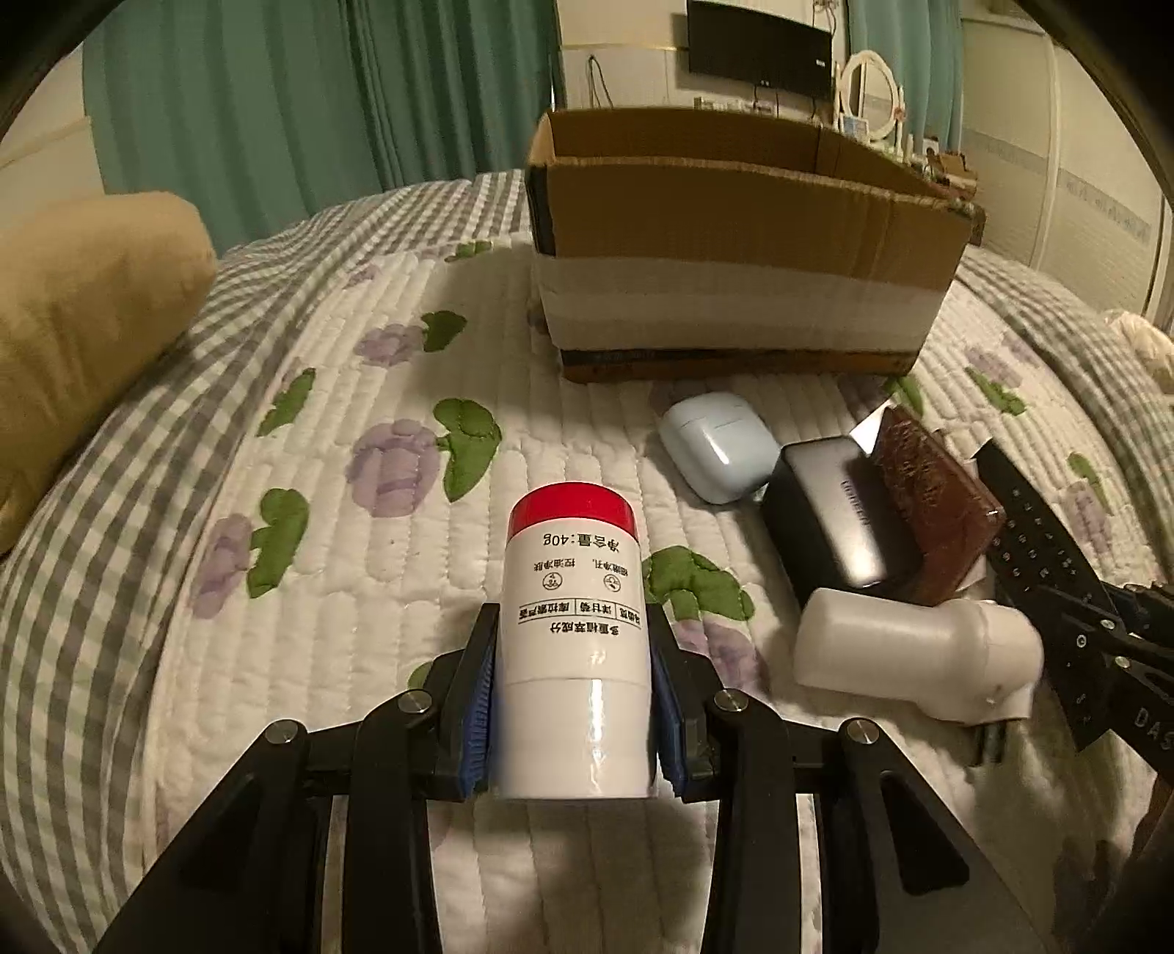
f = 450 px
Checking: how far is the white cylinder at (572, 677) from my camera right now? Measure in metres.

The depth is 0.080 m.

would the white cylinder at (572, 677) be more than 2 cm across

Yes.

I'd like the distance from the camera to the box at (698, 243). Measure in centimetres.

The camera is 14.9 cm from the box at (698, 243).

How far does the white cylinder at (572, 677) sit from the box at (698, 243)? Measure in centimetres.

roughly 15.7 cm

